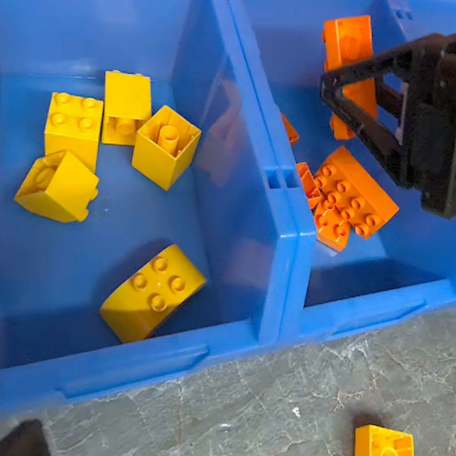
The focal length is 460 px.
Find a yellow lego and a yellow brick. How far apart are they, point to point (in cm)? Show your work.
Yellow lego: pixel (165, 283), depth ≈ 28.6 cm
Yellow brick: pixel (75, 112), depth ≈ 29.9 cm
Difference in the image plane ≈ 11.8 cm
Depth difference = 29.9 - 28.6 = 1.3 cm
Total distance = √(difference in the image plane² + depth difference²) = √(11.8² + 1.3²) = 11.9 cm
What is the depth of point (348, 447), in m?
0.300
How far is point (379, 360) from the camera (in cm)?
33.8
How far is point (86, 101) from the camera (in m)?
0.304
